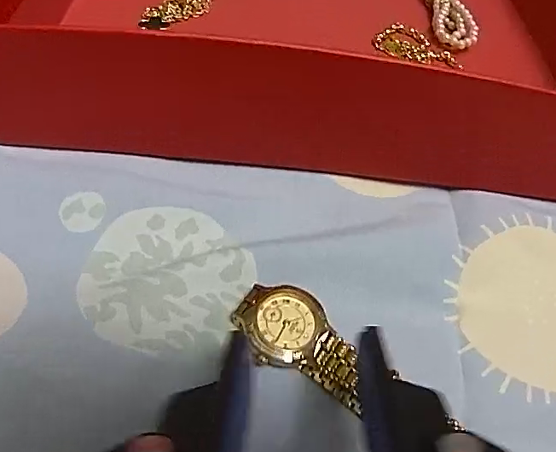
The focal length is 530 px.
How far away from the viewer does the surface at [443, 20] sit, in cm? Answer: Maybe 23 centimeters.
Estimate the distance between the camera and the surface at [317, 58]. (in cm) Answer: 13 centimeters from the camera.
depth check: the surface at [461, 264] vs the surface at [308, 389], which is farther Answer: The surface at [461, 264] is deeper.
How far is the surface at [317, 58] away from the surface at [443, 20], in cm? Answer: Best guess: 13 centimeters.
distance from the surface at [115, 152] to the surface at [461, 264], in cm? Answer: Estimated: 12 centimeters.
